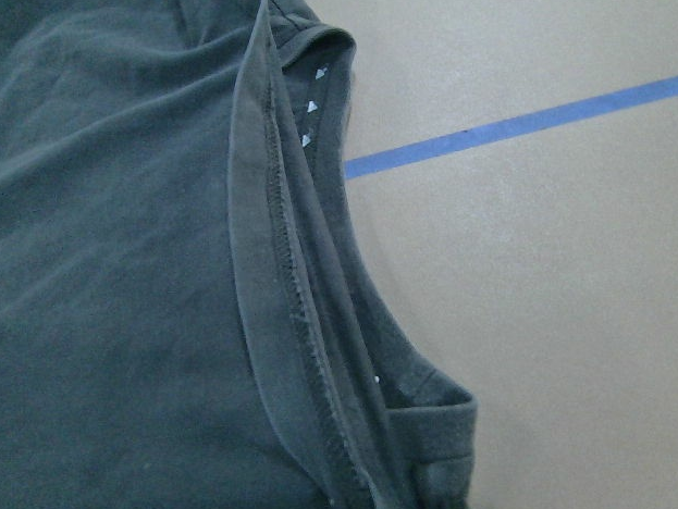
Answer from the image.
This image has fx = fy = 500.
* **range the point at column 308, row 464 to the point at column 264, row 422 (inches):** 0.8
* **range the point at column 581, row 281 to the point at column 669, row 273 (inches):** 1.2
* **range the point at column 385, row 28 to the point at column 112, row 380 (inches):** 8.2
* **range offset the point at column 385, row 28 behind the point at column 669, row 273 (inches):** 3.2
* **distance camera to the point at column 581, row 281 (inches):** 7.2
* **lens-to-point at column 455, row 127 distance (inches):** 8.8
